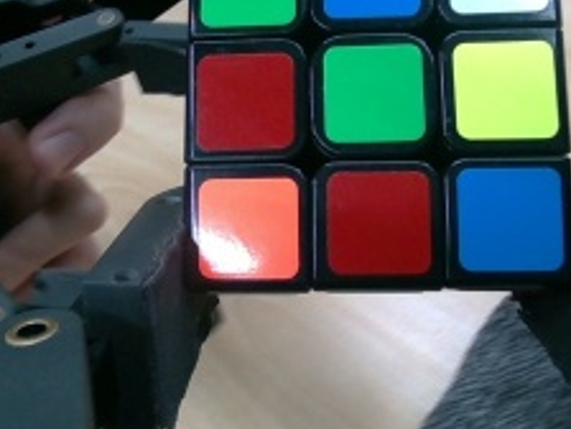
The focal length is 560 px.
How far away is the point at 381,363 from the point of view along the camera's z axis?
0.216 meters

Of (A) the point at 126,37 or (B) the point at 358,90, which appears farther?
(A) the point at 126,37

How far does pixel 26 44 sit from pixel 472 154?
0.458ft

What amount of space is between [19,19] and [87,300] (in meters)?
0.147

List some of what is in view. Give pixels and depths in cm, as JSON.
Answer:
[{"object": "puzzle cube", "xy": [373, 98], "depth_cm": 8.4}]

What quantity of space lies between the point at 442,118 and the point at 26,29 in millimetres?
156

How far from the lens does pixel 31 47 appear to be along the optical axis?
166mm

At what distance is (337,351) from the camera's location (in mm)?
226

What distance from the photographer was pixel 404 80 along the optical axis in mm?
83

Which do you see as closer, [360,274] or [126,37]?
[360,274]

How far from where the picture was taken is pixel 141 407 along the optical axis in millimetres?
75

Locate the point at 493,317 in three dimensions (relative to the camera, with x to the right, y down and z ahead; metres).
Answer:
(0.069, 0.034, 0.182)

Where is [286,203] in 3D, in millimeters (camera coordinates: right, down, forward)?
(0, -2, 84)

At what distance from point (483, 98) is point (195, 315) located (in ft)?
0.187

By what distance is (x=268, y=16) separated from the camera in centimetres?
8.7

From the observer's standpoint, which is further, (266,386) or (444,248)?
(266,386)

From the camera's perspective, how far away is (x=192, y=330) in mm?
92

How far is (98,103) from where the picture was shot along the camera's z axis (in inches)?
6.92
